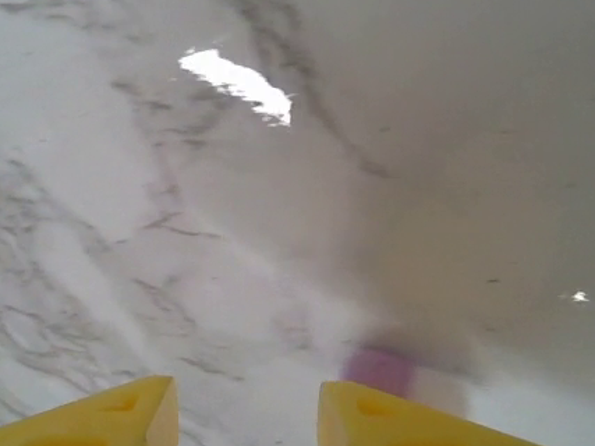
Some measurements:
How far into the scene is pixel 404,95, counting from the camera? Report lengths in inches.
3.2 inches

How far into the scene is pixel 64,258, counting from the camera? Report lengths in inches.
5.2 inches

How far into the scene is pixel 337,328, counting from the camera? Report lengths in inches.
4.4 inches

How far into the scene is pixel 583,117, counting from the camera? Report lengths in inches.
2.9 inches

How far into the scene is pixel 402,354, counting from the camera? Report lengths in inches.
4.3 inches

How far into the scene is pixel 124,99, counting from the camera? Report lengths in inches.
3.9 inches

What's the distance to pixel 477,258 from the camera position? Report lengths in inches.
3.6 inches

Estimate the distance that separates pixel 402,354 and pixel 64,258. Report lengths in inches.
3.3 inches

